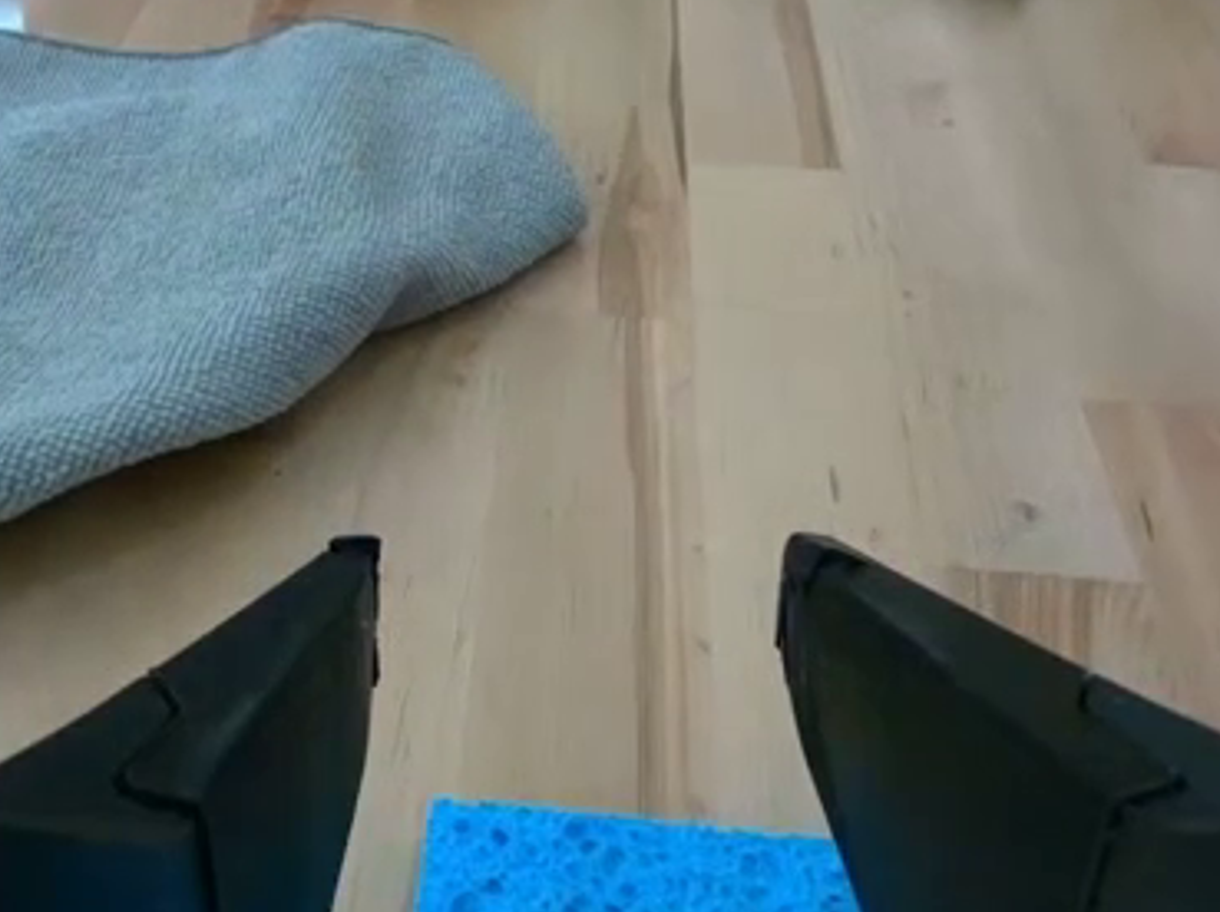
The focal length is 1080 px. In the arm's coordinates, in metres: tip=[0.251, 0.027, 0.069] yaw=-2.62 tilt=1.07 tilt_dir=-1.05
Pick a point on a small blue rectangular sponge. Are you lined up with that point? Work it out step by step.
Small blue rectangular sponge: pixel (646, 897)
Spot straight below the gripper: (554, 835)
Offset right in the picture ≈ 0.013 m
Offset up in the picture ≈ -0.010 m
Picture right, in the arm's axes = (cos(yaw), sin(yaw)) = (cos(-2.62), sin(-2.62)) = (-0.867, -0.498)
Picture up, in the arm's axes = (-sin(yaw), cos(yaw)) = (0.498, -0.867)
Move = offset right * picture right + offset up * picture up = 0.013 * (-0.867, -0.498) + (-0.010) * (0.498, -0.867) = (-0.016, 0.002) m
Goal = tip + move = (0.251, 0.027) + (-0.016, 0.002) = (0.235, 0.029) m
Length of the move = sqrt((-0.016)^2 + 0.002^2) = 0.016 m
Lined up (within 0.02 m)? 0.016 < 0.02, so yes
